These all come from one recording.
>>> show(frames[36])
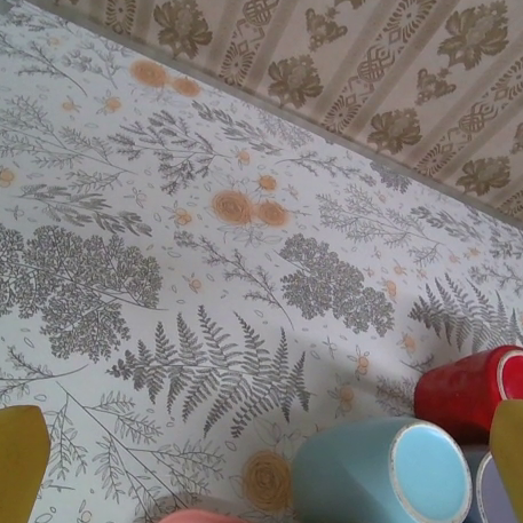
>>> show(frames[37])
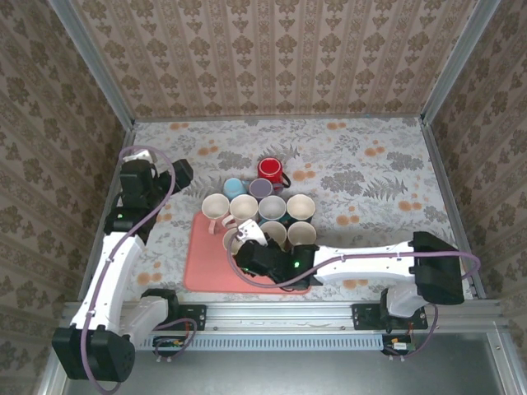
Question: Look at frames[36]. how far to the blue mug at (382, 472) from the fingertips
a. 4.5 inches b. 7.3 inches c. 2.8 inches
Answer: b

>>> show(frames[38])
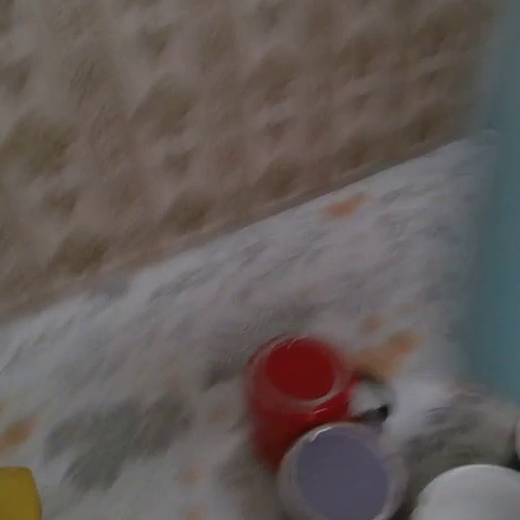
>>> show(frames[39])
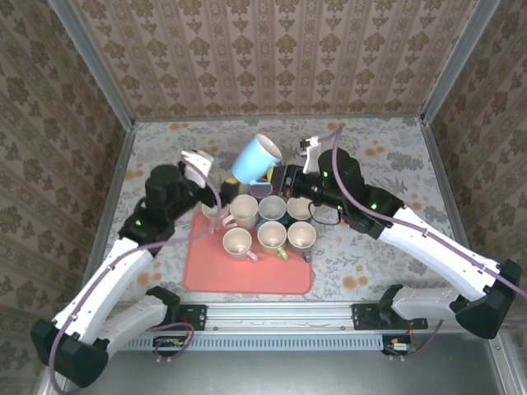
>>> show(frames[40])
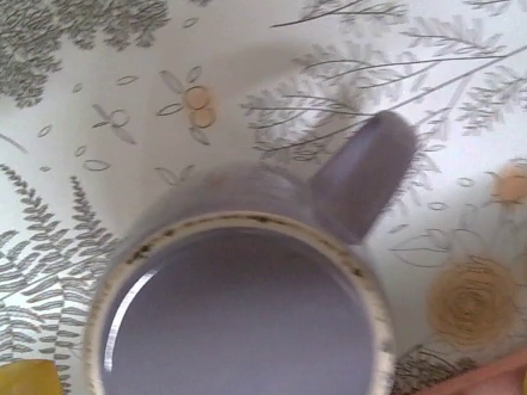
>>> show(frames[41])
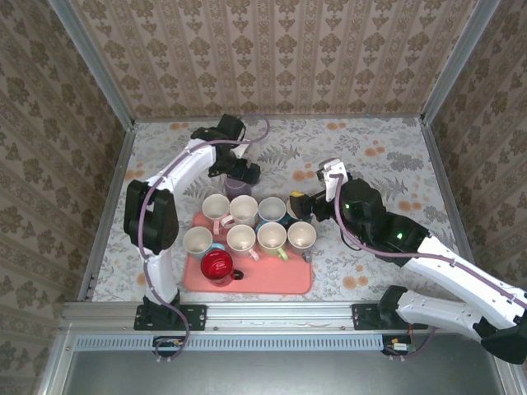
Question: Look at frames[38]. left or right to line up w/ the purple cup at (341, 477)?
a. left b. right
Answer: b

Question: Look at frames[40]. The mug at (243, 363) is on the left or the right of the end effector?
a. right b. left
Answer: b

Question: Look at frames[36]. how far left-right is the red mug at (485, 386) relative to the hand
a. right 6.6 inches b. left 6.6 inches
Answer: a

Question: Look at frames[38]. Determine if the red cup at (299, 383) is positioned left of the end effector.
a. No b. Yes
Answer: a

